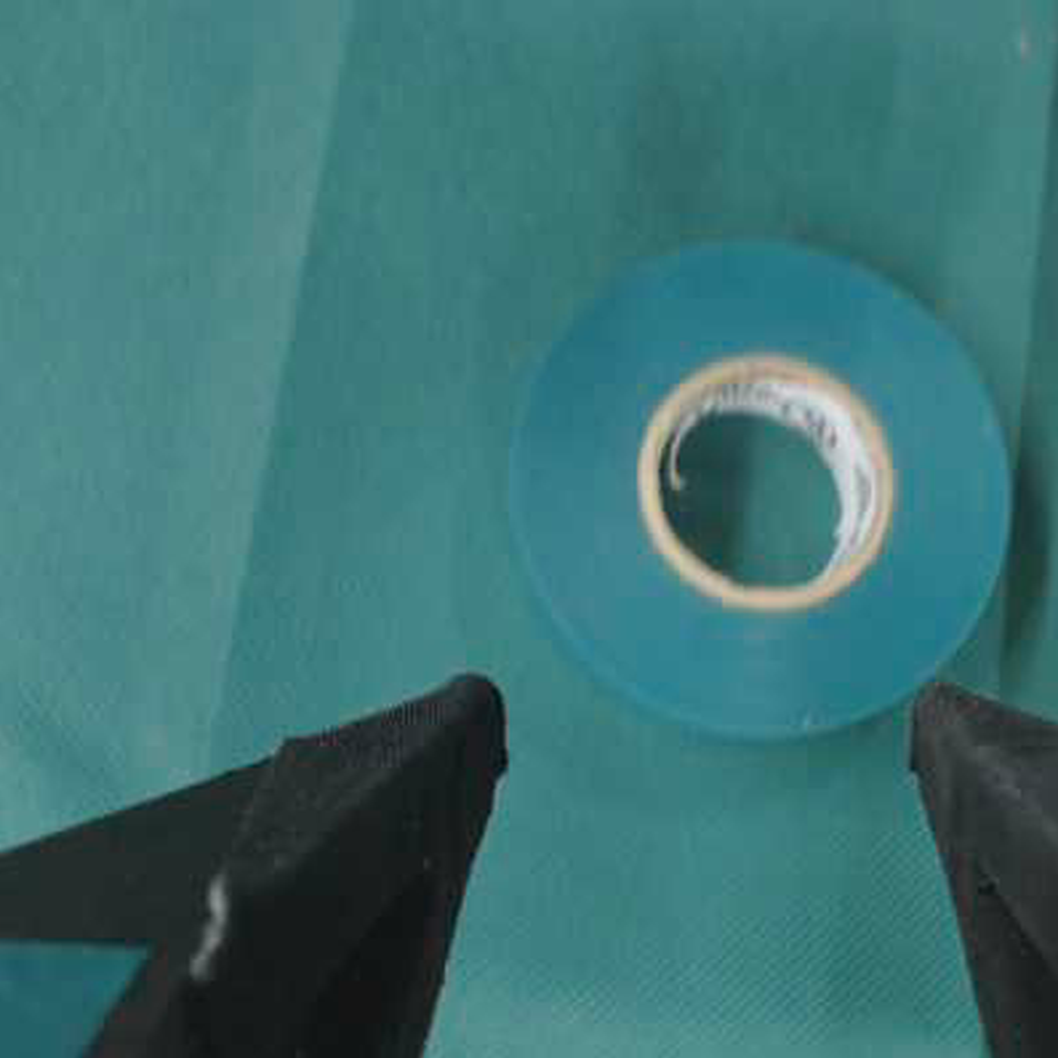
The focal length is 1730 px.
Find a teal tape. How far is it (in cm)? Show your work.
Position in the image: (731, 667)
Endpoints: (536, 379), (985, 603)
Size in the image = √((985 - 536)² + (603 - 379)²) = 502 px
True size ≈ 7.1 cm
Distance = focal length · true size / size in the image = 1730 · 7.1 / 502 = 24.5 cm
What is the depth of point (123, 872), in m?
0.10
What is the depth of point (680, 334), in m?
0.24
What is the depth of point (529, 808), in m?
0.25
